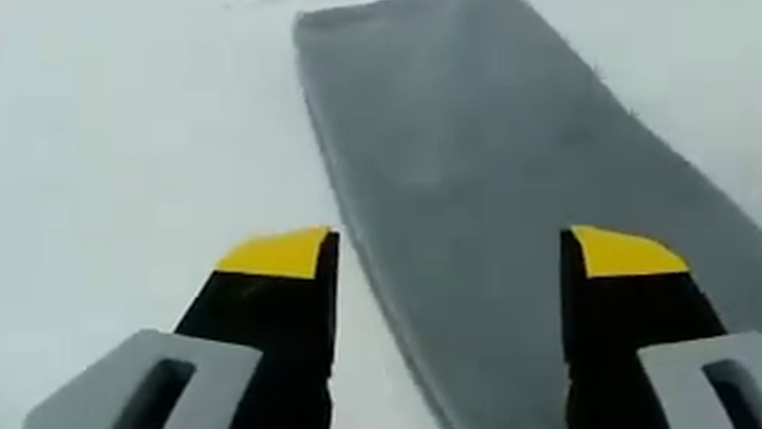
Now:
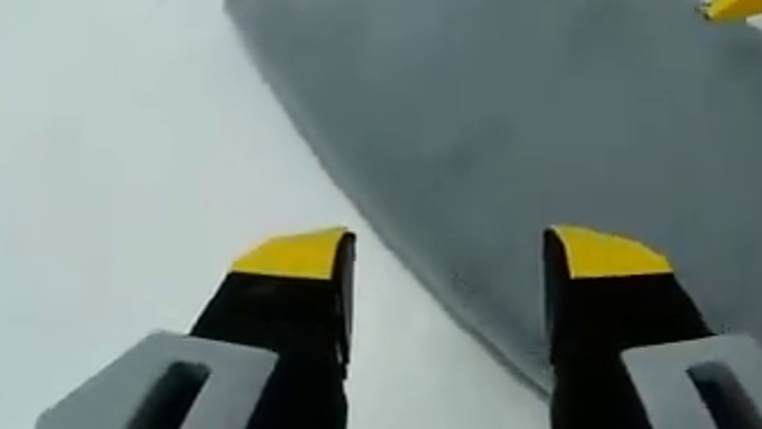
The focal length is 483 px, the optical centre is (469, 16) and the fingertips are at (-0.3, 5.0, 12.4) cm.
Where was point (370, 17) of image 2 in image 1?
[411, 88]
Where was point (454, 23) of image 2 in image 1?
[472, 113]
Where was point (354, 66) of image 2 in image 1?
[383, 121]
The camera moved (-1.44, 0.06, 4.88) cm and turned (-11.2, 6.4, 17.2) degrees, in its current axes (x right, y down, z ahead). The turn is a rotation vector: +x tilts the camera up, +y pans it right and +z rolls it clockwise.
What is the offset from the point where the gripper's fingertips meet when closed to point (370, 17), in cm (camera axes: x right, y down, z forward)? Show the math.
In image 1: (411, 88)
Lens distortion: small
Corrected for the turn = (411, 88) rotated by (11.2, -6.4, -17.2) degrees = (367, 17)
Parallax in x = 367 - 370 = -3 px, too small to triangulate
Depth by eye ≈ 25.9 cm
Right of the camera = (x - centre x) · depth / focal length = (370 - 469) · 25.9 / 483 = -5.3 cm
Down from the camera = (y - centre y) · depth / focal length = (17 - 16) · 25.9 / 483 = 0.1 cm
Offset = (right, down, depth) - fingertips = (-5.3, 0.1, 25.9) - (-0.3, 5.0, 12.4) = (-5.0, -4.9, 13.5) cm
Between the fingers? no
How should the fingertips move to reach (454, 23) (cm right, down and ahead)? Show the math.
In image 1: (472, 113)
Lens distortion: small
Corrected for the turn = (472, 113) rotated by (11.2, -6.4, -17.2) degrees = (433, 22)
Parallax in x = 433 - 454 = -21 px
Pixels from centre = 433 - 469 = -36 px
Depth = (focal length · move right - pixels from centre · move ahead) / parallax = (483 · (-1.44) - (-36) · 4.88) / (-21) = (-695.52 - (-175.68)) / (-21) = -519.84 / (-21) = 24.8 cm
Right of the camera = (x - centre x) · depth / focal length = (454 - 469) · 24.8 / 483 = -0.8 cm
Down from the camera = (y - centre y) · depth / focal length = (23 - 16) · 24.8 / 483 = 0.4 cm
Offset = (right, down, depth) - fingertips = (-0.8, 0.4, 24.8) - (-0.3, 5.0, 12.4) = (-0.5, -4.6, 12.4) cm
Between the fingers? no
